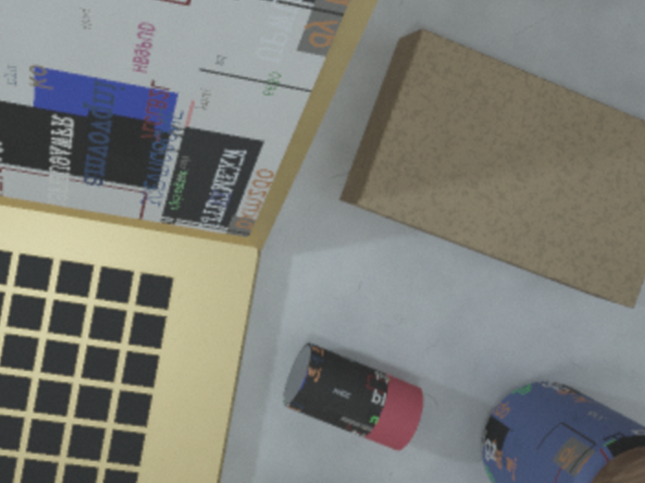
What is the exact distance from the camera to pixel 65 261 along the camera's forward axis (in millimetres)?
452

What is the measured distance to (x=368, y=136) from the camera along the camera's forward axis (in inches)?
18.70

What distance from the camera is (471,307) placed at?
20.00 inches

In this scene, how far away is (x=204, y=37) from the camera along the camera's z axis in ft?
1.097
